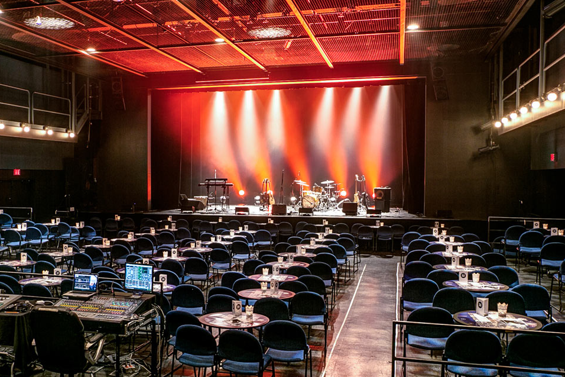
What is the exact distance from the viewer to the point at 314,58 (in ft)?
52.1

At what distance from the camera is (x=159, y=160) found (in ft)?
63.9

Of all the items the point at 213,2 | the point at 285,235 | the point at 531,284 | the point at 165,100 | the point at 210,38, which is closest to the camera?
the point at 531,284

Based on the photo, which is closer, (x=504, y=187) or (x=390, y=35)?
(x=390, y=35)

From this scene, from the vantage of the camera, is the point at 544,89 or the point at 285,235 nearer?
the point at 544,89

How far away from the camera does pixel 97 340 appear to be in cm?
526

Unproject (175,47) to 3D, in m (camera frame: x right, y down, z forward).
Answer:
(-2.79, -3.64, 13.45)

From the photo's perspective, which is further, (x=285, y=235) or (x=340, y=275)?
(x=285, y=235)

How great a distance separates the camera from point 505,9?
1130cm

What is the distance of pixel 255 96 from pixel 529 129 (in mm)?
9669

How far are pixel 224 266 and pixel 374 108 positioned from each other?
37.7 ft

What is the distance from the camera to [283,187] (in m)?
21.2

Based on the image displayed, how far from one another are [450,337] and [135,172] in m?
15.3

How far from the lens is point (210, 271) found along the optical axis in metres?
11.3

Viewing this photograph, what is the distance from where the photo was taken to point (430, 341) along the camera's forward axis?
629 cm

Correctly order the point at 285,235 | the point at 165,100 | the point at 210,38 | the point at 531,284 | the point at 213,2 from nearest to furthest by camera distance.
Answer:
the point at 531,284, the point at 213,2, the point at 210,38, the point at 285,235, the point at 165,100

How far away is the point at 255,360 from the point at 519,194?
46.3 ft

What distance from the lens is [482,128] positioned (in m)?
17.1

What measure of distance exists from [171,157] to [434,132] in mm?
9208

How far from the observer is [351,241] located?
12850 millimetres

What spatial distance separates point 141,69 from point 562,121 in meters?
12.1

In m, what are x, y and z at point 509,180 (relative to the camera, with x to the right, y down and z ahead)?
(6.80, -0.22, 17.21)

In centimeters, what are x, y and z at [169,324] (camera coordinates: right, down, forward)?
(-128, 155, 583)
